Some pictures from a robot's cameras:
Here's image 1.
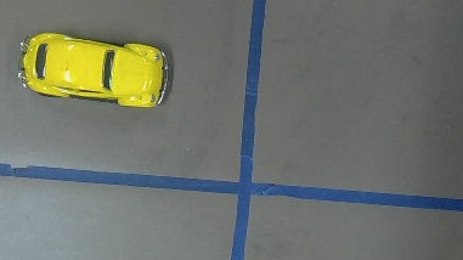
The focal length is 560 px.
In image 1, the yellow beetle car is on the left.
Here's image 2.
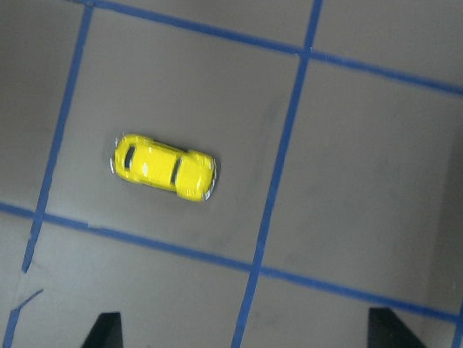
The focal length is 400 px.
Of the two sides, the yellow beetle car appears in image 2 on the left.
